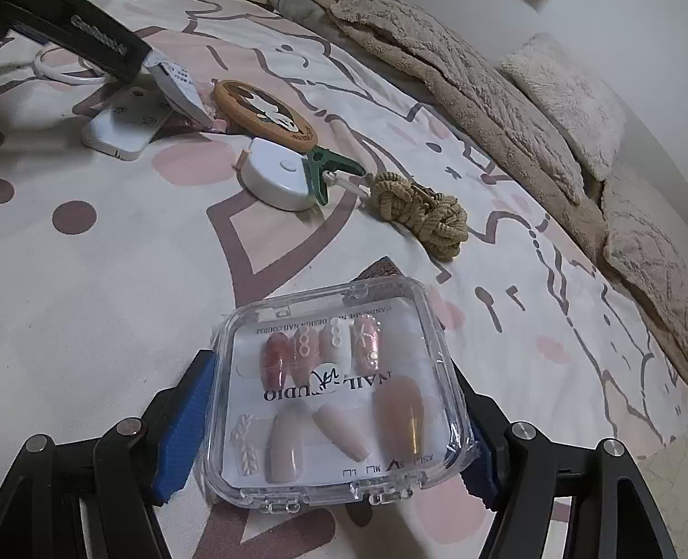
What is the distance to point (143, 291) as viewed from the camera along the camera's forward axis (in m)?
0.11

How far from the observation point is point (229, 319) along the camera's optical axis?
11.9cm

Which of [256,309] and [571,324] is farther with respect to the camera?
[571,324]

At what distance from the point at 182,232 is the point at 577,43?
1197 millimetres

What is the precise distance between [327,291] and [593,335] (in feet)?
1.11

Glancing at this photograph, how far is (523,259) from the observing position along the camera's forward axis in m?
0.32

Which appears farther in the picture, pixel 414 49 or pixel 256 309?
pixel 414 49

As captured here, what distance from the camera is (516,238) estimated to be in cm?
34.6

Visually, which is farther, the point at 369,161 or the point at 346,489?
the point at 369,161

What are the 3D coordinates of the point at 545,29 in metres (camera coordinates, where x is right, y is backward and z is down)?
(0.637, -0.716, -0.758)

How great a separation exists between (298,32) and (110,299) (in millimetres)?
623

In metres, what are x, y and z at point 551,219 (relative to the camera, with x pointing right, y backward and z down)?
(0.339, -0.486, -0.095)

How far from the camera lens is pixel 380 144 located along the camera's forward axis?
0.35 meters

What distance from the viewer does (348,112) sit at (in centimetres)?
36.1

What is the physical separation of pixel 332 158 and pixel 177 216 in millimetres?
98

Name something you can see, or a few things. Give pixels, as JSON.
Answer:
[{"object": "clear nail case", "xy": [333, 400]}, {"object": "patterned bedspread", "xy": [14, 322]}]

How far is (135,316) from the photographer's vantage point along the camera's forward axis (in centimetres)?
10.1

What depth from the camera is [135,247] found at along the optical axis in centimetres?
11.9
